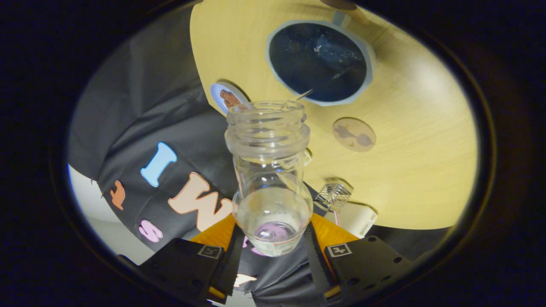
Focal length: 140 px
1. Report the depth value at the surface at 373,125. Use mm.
Approximately 194 mm.
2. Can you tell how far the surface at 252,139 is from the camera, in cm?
7.0 cm or so.
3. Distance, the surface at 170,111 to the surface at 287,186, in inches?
Best guess: 37.0 in.
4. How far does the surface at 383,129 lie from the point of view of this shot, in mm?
182 mm, roughly.
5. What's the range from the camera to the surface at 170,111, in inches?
Close to 25.1 in.
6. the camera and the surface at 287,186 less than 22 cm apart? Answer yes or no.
yes
